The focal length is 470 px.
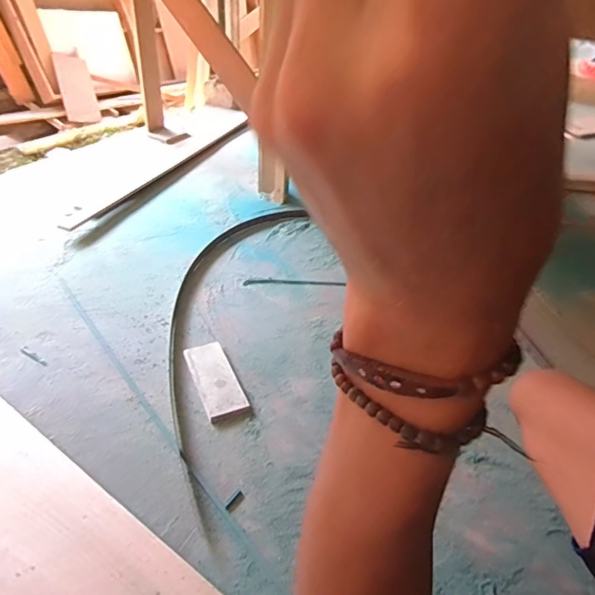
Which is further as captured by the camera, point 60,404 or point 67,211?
point 67,211

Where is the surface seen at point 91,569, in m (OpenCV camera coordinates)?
(-0.289, 0.383, 0.660)

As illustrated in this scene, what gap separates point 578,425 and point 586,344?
2.050 ft

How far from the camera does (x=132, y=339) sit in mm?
1106

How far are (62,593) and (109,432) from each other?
0.299 metres

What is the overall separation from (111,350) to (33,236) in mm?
678

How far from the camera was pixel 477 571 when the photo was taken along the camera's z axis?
0.732 metres

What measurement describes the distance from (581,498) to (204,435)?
62.0 centimetres

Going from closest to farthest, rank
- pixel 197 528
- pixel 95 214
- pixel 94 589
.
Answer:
pixel 94 589 → pixel 197 528 → pixel 95 214

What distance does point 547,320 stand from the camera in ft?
3.873

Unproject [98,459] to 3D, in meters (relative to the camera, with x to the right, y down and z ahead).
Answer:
(-0.352, 0.286, 0.828)

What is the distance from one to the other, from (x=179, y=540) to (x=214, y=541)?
0.178 feet

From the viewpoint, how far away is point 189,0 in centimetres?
160.8

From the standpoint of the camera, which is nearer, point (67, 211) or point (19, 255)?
point (19, 255)

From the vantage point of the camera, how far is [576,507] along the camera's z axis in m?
0.606

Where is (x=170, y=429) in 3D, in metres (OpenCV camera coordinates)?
(-0.246, 0.254, 0.905)

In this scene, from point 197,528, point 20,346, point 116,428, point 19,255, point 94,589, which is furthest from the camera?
point 19,255

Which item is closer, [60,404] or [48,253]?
[60,404]

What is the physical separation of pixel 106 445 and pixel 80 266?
67.4cm

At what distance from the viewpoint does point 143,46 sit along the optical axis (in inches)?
84.85

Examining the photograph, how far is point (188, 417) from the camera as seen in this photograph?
0.933m

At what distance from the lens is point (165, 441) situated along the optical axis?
0.879 metres

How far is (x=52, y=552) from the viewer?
2.209ft
